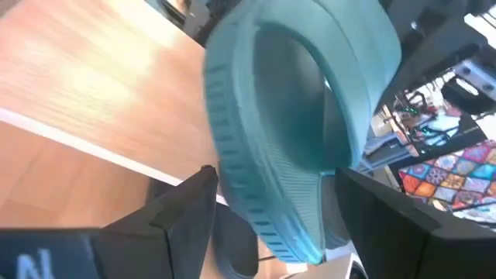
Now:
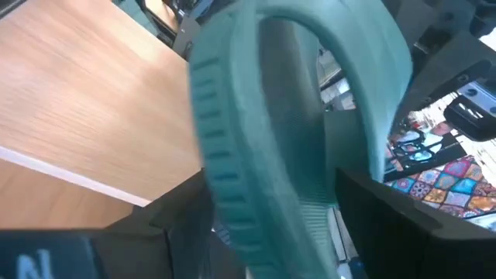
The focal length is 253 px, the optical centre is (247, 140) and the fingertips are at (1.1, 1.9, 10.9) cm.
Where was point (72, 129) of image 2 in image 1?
[89, 104]
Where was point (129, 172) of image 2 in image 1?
[143, 145]
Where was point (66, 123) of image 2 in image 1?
[83, 98]
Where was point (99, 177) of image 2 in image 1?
[117, 149]
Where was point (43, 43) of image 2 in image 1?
[61, 24]
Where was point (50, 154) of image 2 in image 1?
[71, 127]
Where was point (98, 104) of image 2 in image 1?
[113, 81]
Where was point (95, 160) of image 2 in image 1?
[112, 133]
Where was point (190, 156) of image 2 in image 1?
[199, 131]
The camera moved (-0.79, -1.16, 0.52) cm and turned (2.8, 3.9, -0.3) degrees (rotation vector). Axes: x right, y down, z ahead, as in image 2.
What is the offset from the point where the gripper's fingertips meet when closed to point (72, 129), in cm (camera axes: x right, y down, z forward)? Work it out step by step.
In image 1: (89, 104)
Lens distortion: small
Without the rotation = (89, 104) rotated by (-2.8, -3.9, 0.3) degrees = (65, 114)
Parallax in y = 114 − 129 = -15 px
Pixels from centre = 114 − 140 = -26 px
Depth = (focal length × move down − pixels from centre × move ahead) ÷ parallax = (253 × (-1.16) − (-26) × 0.52) ÷ (-15) = (-293.48 − (-13.52)) ÷ (-15) = -279.96 ÷ (-15) = 18.7 cm
Right of the camera ≈ -13.1 cm
Down from the camera ≈ -0.8 cm
Offset = (right, down, depth) − fingertips = (-13.1, -0.8, 18.7) − (1.1, 1.9, 10.9) = (-14.2, -2.7, 7.8) cm
If I closed now, would that point be between the fingertips? no
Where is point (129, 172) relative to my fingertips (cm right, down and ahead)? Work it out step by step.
In image 1: (143, 145)
Lens distortion: small
Without the rotation = (143, 145) rotated by (-2.8, -3.9, 0.3) degrees = (122, 157)
Parallax in y = 157 − 172 = -15 px
Pixels from centre = 157 − 140 = 17 px
Depth = (focal length × move down − pixels from centre × move ahead) ÷ parallax = (253 × (-1.16) − 17 × 0.52) ÷ (-15) = (-293.48 − 8.84) ÷ (-15) = -302.32 ÷ (-15) = 20.2 cm
Right of the camera = (x − centre x) × depth ÷ focal length = (129 − 247) × 20.2 ÷ 253 = -9.4 cm
Down from the camera = (y − centre y) × depth ÷ focal length = (172 − 140) × 20.2 ÷ 253 = 2.6 cm
Offset = (right, down, depth) − fingertips = (-9.4, 2.6, 20.2) − (1.1, 1.9, 10.9) = (-10.5, 0.7, 9.3) cm
If I closed now, would that point be between the fingertips? no
